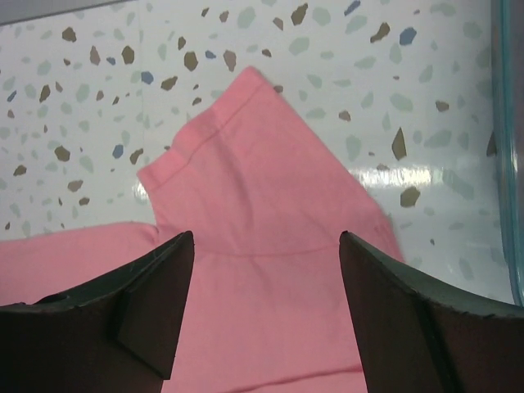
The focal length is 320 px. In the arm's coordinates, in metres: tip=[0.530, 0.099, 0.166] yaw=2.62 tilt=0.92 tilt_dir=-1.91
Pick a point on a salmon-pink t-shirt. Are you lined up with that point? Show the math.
Salmon-pink t-shirt: at (246, 179)
Where the gripper would land if lowered straight down: (304, 225)
Error right in the image ≈ -0.054 m
Error up in the image ≈ 0.042 m
Image right, in the arm's axes = (cos(yaw), sin(yaw)) = (cos(2.62), sin(2.62)) = (-0.867, 0.498)
Image up, in the arm's axes = (-sin(yaw), cos(yaw)) = (-0.498, -0.867)
Move = error right · image right + error up · image up = -0.054 · (-0.867, 0.498) + 0.042 · (-0.498, -0.867) = (0.026, -0.063) m
New position = tip + move = (0.530, 0.099) + (0.026, -0.063) = (0.556, 0.036) m
Distance to move = √(0.026² + (-0.063)²) = 0.068 m
Lined up (within 0.02 m)? 0.068 ≥ 0.02, so no
